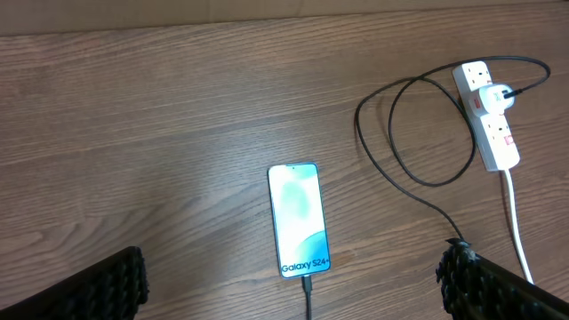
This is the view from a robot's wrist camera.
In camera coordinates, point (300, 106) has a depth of 457 millimetres.
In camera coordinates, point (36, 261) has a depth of 338 millimetres.
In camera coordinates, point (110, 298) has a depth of 76 millimetres.
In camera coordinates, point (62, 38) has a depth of 385 millimetres.
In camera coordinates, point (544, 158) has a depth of 575 millimetres.
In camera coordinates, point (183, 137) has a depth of 404 millimetres.
